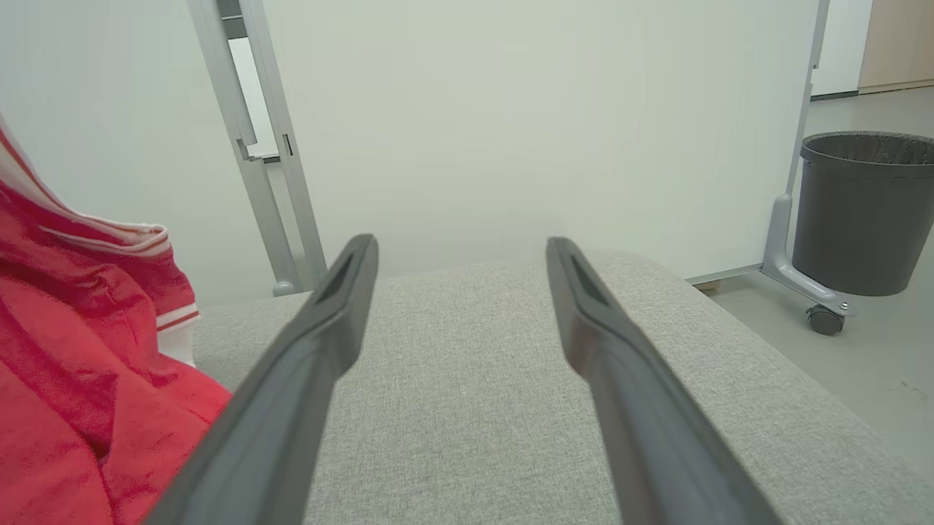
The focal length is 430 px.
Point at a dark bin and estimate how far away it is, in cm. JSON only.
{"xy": [879, 207], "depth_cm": 81.3}
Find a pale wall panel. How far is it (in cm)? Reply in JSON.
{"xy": [542, 34], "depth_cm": 69.6}
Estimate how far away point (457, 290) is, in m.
0.45
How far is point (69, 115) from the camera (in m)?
0.64
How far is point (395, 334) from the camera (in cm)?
37.9
